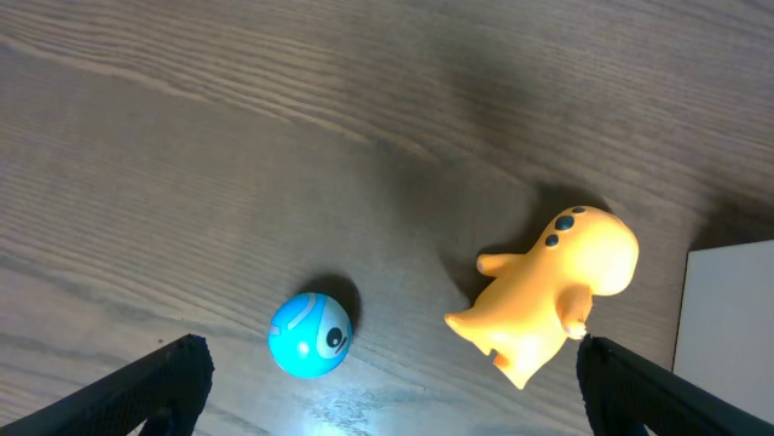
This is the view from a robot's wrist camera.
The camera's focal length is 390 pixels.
To carry the yellow dinosaur toy over to the blue ball, should the arm head toward the right side of the frame?
no
Is a rightward move in the image the correct choice for getting from the blue ball to the yellow dinosaur toy?
yes
